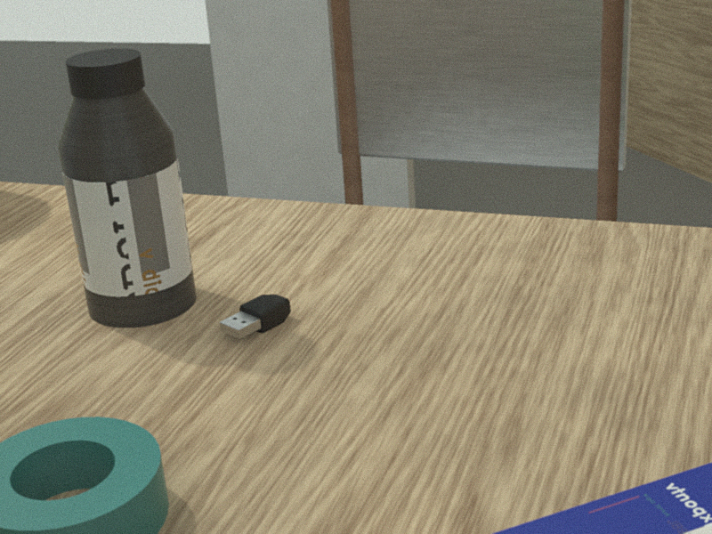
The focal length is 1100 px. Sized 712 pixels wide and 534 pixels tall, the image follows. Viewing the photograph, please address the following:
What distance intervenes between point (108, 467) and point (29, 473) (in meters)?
0.024

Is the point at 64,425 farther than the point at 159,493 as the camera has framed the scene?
Yes

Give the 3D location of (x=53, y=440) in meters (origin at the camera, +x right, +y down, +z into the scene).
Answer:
(-0.098, 0.056, 0.357)

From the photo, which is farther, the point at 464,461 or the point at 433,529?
the point at 464,461

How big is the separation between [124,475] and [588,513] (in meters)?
0.139

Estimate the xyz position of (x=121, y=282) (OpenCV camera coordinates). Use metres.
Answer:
(-0.098, 0.006, 0.460)

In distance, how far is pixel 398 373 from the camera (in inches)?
16.52

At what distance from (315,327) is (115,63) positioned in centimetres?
13.3

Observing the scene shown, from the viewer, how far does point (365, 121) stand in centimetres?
161.7

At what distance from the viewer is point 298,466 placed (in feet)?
1.206

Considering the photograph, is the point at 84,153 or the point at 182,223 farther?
the point at 182,223

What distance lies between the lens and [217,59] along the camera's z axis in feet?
9.051

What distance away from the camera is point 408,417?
1.282 feet

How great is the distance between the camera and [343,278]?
0.501 m

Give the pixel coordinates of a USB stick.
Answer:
(257, 316)

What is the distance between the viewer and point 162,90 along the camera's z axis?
14.273ft

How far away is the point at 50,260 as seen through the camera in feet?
1.778

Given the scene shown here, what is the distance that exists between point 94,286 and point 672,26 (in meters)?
2.858
